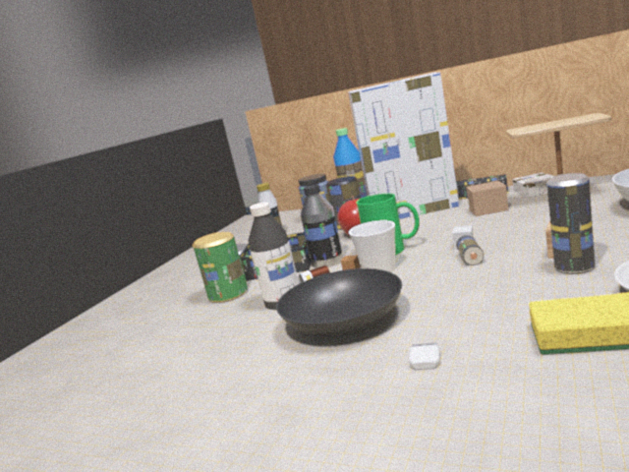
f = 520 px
Prompt: Judging from the image, how far is the box at (532,185) from the spot at pixel (211,281)?
A: 707 millimeters
B: 1235 millimeters
Response: A

Prompt: Find the distance between the bottle at (320,229) and the camera.
A: 3475 millimeters
B: 1825 millimeters
C: 958 millimeters
D: 6618 millimeters
Response: C

Prompt: Which is closer: the box at (532,185), the cup at (374,245)?
A: the cup
B: the box
Response: A

Prompt: Judge whether the battery at (470,250) lies more than 1600 millimeters away from the camera.
A: Yes
B: No
Response: B

Prompt: The spot at pixel (450,107) nearer to the lens than the spot at pixel (392,187)?
A: Yes
B: No
Response: B

Prompt: The battery at (470,250) and the bottle at (320,229): distance?
A: 671 millimeters
B: 426 millimeters
C: 1059 millimeters
D: 270 millimeters
Response: D

Prompt: Compare the depth of the spot at pixel (189,246) and the spot at pixel (527,385); which is closer to the camera?
A: the spot at pixel (527,385)
B: the spot at pixel (189,246)
Response: A

